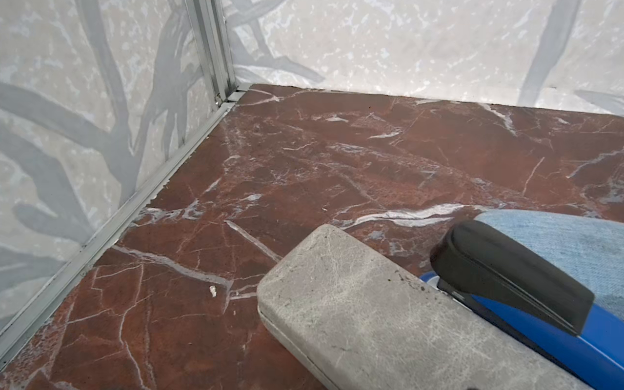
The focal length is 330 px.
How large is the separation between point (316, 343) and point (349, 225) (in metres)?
0.115

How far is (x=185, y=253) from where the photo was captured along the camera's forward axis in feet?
0.792

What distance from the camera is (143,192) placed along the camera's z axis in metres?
0.301

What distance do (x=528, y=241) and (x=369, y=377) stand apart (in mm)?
121

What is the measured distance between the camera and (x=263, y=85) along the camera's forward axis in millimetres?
442

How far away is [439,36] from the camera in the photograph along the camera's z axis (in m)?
0.395

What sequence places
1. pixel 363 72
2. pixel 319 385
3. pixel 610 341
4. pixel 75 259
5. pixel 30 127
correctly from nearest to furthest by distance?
pixel 610 341 < pixel 319 385 < pixel 30 127 < pixel 75 259 < pixel 363 72

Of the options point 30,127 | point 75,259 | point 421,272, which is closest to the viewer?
point 421,272

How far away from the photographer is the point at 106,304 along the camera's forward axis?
211 millimetres

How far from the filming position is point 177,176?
310 millimetres

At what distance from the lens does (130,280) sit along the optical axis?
0.225m

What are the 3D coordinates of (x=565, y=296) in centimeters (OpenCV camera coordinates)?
(11.1, 4.2, 14.7)

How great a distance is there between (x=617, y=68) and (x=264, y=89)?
0.383 meters

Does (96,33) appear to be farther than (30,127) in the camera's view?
Yes

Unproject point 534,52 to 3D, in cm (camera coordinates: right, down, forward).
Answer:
(23.9, -14.1, 37.9)

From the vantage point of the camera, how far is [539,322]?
0.146 metres

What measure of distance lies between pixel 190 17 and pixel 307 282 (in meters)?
0.386

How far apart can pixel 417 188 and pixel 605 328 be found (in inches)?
6.22

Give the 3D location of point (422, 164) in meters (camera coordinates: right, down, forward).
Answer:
(0.100, -0.025, 0.310)

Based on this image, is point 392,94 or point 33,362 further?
point 392,94

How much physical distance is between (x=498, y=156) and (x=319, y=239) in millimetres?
207

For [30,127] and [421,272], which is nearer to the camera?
[421,272]

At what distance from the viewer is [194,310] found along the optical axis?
206 millimetres
